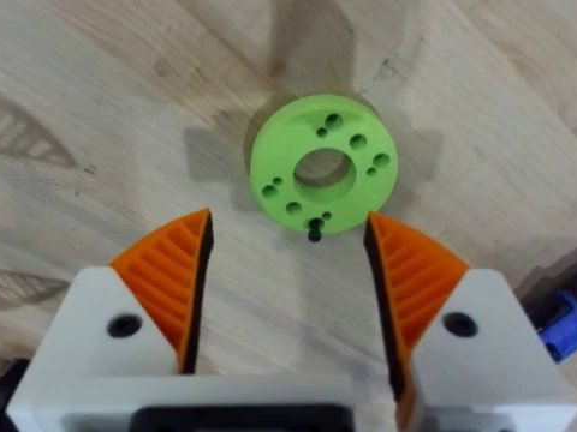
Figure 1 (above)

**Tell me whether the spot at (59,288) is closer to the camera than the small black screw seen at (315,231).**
No.

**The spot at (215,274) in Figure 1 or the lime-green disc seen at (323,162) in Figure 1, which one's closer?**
The lime-green disc seen at (323,162) in Figure 1.

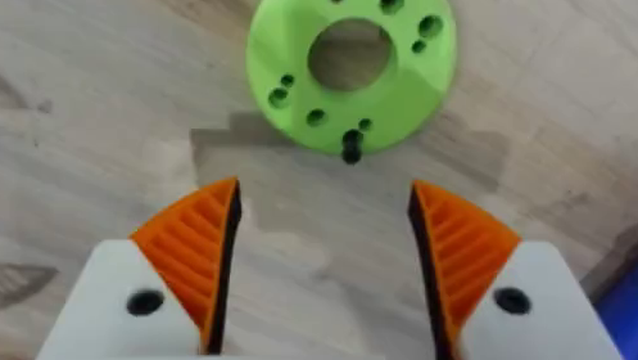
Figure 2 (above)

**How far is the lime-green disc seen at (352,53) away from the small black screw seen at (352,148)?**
1.7 inches.

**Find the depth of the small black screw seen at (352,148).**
8.1 inches.

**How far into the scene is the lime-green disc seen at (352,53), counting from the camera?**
8.4 inches.

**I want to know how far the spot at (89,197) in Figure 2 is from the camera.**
9.8 inches.

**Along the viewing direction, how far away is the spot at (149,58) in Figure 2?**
8.3 inches.

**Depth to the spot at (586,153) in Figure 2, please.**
9.5 inches.

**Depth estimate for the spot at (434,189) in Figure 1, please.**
11.5 inches.

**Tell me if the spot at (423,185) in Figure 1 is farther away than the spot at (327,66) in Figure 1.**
Yes.

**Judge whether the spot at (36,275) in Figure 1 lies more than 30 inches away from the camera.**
No.

